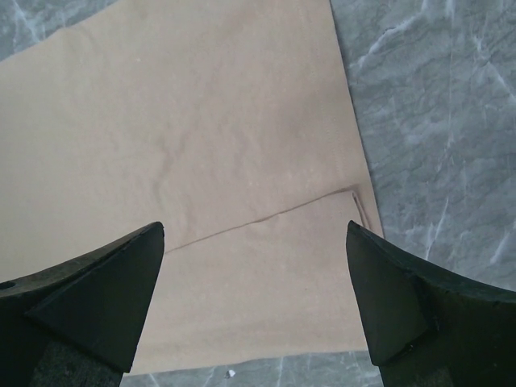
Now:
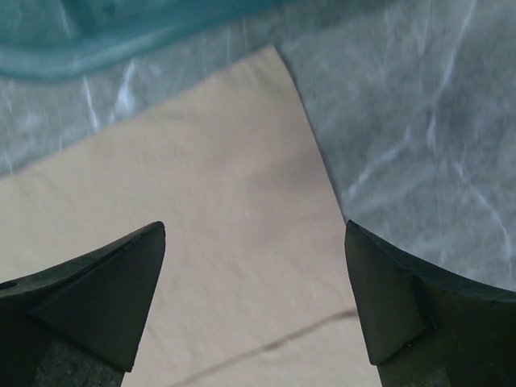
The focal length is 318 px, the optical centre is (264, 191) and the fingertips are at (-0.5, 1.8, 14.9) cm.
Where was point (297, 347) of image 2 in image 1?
[288, 222]
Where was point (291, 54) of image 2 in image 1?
out of view
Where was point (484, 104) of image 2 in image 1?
out of view
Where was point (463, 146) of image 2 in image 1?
[484, 18]
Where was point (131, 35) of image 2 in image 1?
out of view
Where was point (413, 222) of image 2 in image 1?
[421, 100]
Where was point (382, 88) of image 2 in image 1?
out of view
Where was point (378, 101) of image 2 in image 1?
out of view
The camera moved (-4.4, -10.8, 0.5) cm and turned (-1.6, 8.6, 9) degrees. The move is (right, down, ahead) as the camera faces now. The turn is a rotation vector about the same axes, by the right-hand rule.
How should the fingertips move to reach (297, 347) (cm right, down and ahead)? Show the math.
Same point in image 1: (288, 222)
Lens distortion: small
With the camera's turn undone = (288, 222) rotated by (1.6, -8.6, -9) degrees = (244, 213)
Parallax in y = 213 - 347 = -134 px
Pixels from centre = 213 - 191 = 22 px
Depth = (focal length * move down - pixels from centre * move ahead) / parallax = (318 * (-10.8) - 22 * 0.5) / (-134) = (-3434.4 - 11) / (-134) = -3445.4 / (-134) = 25.7 cm
Right of the camera = (x - centre x) * depth / focal length = (297 - 264) * 25.7 / 318 = 2.7 cm
Down from the camera = (y - centre y) * depth / focal length = (347 - 191) * 25.7 / 318 = 12.6 cm
From the fingertips = (right, down, depth) - fingertips = (2.7, 12.6, 25.7) - (-0.5, 1.8, 14.9) = (3.2, 10.8, 10.8) cm
Between the fingers? no
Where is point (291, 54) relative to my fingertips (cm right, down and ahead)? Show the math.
Same point in image 1: out of view, so can't triangulate
Estimated depth: about 21.3 cm
Right of the camera = (x - centre x) * depth / focal length = (291 - 264) * 21.3 / 318 = 1.8 cm
Down from the camera = (y - centre y) * depth / focal length = (54 - 191) * 21.3 / 318 = -9.2 cm
From the fingertips = (right, down, depth) - fingertips = (1.8, -9.2, 21.3) - (-0.5, 1.8, 14.9) = (2.3, -11.0, 6.4) cm
Between the fingers? no
